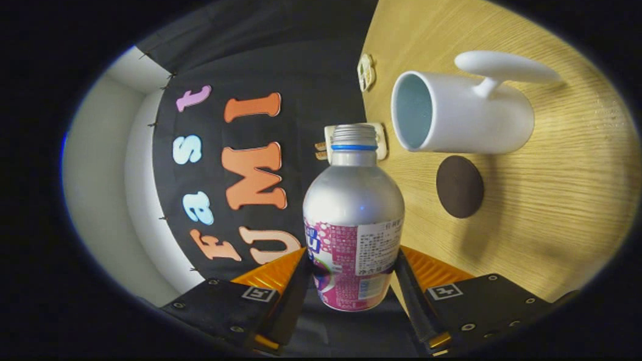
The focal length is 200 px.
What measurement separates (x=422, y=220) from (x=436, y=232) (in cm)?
5.7

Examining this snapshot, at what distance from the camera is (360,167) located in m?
0.112

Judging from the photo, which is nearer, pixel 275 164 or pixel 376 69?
pixel 376 69

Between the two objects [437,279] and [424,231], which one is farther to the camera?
[424,231]

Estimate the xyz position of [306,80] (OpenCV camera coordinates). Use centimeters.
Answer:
(-8.4, -53.1, 82.2)

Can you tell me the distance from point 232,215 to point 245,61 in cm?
92.0

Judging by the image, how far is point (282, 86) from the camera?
2.732 ft

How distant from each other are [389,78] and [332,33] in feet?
2.090

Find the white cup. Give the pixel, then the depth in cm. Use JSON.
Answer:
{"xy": [469, 114], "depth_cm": 10.0}

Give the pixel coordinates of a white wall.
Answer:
[103,165]

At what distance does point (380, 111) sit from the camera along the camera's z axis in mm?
530

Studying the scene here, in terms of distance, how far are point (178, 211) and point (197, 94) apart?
791mm

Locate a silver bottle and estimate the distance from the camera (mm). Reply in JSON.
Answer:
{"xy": [353, 196], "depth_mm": 102}

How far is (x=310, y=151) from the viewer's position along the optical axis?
915mm

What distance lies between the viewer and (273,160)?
0.929m

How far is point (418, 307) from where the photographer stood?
2.60 inches

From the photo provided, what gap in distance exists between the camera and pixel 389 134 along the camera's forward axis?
1.556 ft

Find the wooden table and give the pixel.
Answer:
(560, 208)

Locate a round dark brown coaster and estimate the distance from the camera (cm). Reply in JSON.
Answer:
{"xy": [459, 186], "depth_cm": 21.1}

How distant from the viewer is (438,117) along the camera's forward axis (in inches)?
4.14

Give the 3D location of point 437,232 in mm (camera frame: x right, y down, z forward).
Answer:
(194, 102, 285)

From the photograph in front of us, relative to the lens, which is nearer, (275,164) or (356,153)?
(356,153)
